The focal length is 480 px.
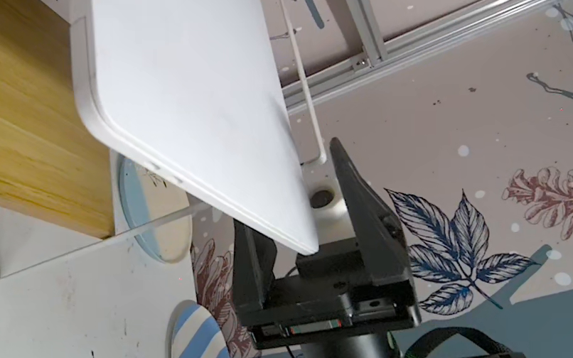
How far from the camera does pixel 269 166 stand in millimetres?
253

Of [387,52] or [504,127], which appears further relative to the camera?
[387,52]

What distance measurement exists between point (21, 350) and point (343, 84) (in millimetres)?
693

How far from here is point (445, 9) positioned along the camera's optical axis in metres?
0.882

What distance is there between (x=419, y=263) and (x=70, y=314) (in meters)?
0.541

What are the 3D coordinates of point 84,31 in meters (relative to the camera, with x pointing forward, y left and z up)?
(0.126, 0.058, 0.039)

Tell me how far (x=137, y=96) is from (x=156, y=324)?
64.2cm

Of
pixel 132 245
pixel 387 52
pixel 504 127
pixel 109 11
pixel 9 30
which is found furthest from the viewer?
pixel 387 52

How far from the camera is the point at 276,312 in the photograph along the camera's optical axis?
0.282 m

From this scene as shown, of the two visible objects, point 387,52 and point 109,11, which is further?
point 387,52

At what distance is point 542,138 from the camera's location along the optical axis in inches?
32.18

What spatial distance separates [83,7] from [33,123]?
0.831ft

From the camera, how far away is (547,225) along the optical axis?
786 mm

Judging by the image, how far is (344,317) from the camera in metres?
0.275

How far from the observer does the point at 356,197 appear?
27.2 cm

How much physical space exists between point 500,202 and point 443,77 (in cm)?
21.8

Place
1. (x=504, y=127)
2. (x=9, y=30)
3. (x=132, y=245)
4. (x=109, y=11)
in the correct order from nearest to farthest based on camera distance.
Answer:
1. (x=109, y=11)
2. (x=9, y=30)
3. (x=132, y=245)
4. (x=504, y=127)

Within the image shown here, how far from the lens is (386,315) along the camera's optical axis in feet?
0.899

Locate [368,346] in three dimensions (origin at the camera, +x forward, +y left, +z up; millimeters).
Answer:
(284, -41, -86)

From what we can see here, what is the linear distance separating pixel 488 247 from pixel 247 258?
0.606 meters

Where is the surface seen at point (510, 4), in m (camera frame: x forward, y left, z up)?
(0.864, -0.344, 0.265)

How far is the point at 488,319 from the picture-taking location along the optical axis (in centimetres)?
77.9

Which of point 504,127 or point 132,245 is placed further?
point 504,127
